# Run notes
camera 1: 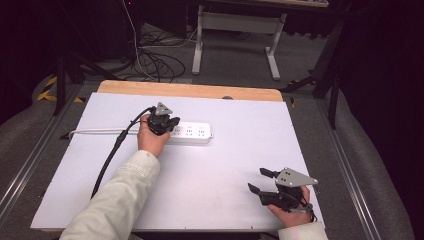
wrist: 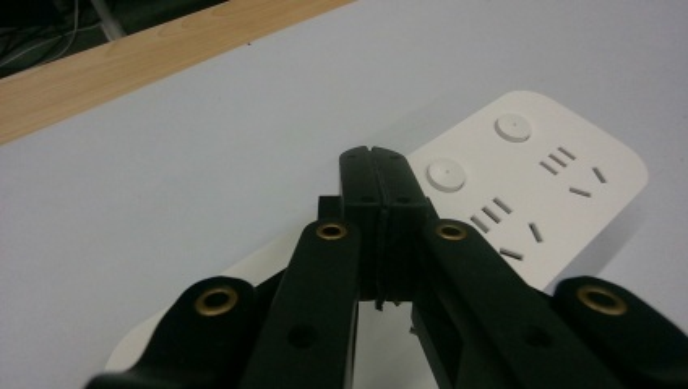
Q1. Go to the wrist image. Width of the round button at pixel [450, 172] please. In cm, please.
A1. The round button at pixel [450, 172] is roughly 1.5 centimetres across.

